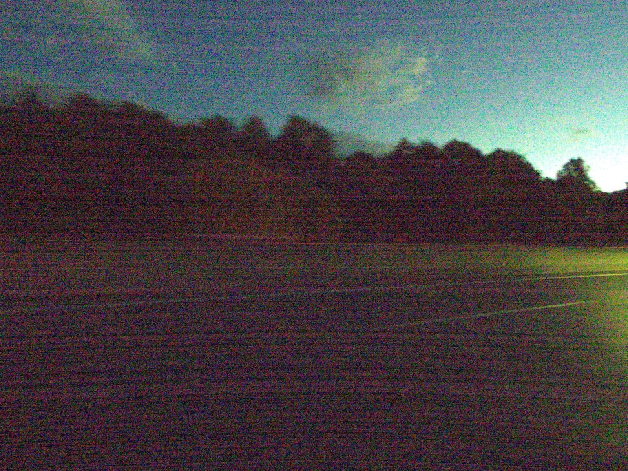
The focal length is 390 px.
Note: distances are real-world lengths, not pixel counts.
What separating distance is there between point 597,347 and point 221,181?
29.5 metres

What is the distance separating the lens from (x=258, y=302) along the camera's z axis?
8337 mm

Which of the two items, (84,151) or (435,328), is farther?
(84,151)

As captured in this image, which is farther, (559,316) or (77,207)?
(77,207)

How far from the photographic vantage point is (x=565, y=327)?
260 inches

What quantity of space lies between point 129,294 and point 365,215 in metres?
62.8

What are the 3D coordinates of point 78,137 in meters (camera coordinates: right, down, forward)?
(-27.95, -11.17, 46.64)

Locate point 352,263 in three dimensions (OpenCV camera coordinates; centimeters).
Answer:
(120, 84, 1202)

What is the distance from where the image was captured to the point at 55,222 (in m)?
47.2

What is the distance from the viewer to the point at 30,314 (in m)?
6.68

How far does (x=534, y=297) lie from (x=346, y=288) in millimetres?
4918

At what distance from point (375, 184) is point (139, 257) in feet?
192

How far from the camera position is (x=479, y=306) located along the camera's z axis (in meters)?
8.42

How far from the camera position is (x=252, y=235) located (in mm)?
39978

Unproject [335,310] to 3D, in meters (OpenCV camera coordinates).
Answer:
(0.44, 1.42, 7.63)

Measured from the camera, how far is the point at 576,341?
5765 mm

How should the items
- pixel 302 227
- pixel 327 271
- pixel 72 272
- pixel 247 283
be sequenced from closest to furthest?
1. pixel 72 272
2. pixel 247 283
3. pixel 327 271
4. pixel 302 227

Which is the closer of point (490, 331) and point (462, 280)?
point (490, 331)

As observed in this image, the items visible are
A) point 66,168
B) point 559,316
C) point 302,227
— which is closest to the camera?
point 559,316

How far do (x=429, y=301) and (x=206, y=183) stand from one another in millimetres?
26842

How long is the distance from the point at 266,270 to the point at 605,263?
18660mm

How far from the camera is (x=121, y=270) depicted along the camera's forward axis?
885cm

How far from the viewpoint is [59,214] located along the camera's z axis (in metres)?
48.0
